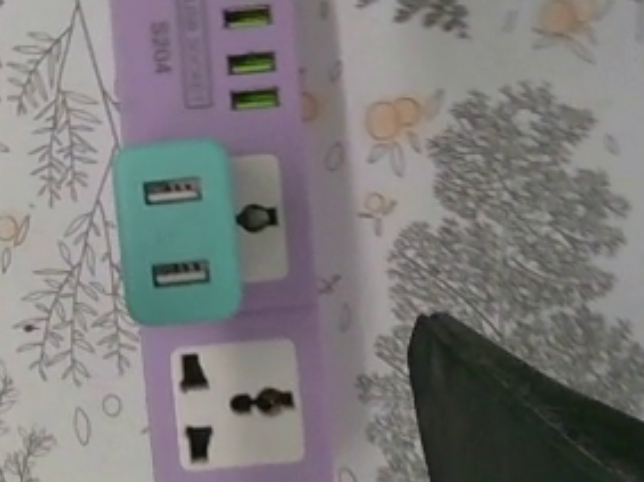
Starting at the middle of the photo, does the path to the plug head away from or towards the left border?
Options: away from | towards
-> towards
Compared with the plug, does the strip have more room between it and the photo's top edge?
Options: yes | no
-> yes
